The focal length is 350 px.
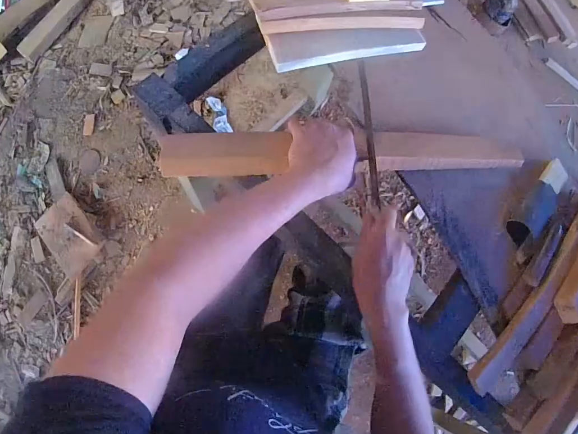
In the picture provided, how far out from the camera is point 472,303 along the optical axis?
44.4cm

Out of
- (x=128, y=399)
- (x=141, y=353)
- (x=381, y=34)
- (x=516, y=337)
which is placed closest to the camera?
(x=128, y=399)

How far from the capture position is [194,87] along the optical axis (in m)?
0.483

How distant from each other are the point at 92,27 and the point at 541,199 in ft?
5.645

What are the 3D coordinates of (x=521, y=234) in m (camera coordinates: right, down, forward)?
(0.358, 0.031, 0.445)

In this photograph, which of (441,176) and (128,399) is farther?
(441,176)

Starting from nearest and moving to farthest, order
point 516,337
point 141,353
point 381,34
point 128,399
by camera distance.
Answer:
point 128,399 → point 141,353 → point 516,337 → point 381,34

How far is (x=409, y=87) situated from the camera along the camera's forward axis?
19.93 inches

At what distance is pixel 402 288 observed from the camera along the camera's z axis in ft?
1.218

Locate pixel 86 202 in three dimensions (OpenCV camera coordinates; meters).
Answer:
(-0.702, -0.044, 1.055)

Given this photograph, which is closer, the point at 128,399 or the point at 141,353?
the point at 128,399

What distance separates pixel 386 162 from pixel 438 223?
0.375 feet

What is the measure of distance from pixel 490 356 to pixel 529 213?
0.744 feet

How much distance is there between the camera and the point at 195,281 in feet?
0.931

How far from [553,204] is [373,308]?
0.381 m

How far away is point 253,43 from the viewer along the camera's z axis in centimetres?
51.7

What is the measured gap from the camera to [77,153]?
1.094 m

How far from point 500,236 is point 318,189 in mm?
304

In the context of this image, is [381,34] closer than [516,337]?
No

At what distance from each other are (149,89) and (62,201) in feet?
2.776

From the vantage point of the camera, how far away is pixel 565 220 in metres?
0.448

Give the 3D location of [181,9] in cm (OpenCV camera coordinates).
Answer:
(-47.3, -93.9, 130.9)

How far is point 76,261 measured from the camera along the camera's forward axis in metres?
0.973
